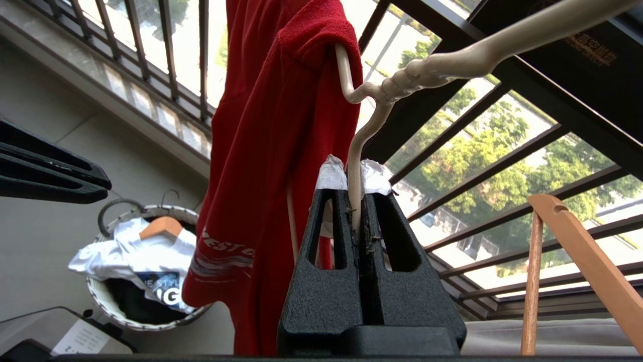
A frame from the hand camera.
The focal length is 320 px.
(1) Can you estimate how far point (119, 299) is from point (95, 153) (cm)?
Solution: 75.7 centimeters
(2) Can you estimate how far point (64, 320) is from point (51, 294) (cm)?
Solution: 32.4 centimeters
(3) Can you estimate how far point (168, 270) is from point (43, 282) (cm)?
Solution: 62.2 centimeters
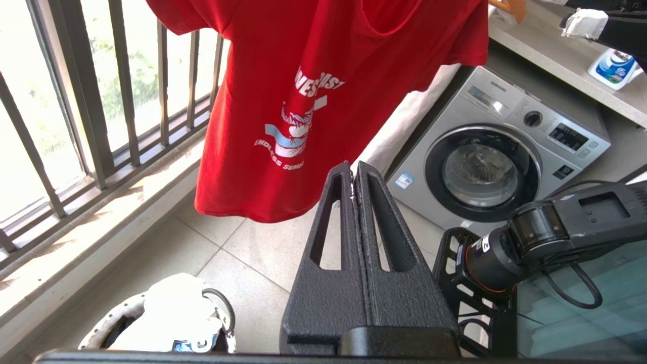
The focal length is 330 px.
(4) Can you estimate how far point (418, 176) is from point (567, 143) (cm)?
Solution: 58.8 centimeters
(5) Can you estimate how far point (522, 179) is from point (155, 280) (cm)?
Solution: 144.9 centimeters
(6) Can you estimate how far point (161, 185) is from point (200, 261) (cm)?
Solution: 33.7 centimeters
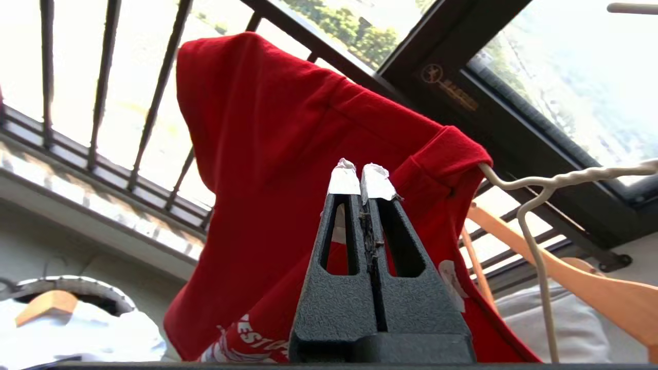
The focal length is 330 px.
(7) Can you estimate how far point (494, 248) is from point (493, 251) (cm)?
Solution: 1.2 centimeters
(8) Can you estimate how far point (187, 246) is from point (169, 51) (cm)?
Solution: 62.1 centimeters
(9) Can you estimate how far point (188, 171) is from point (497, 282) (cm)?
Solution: 97.9 centimeters
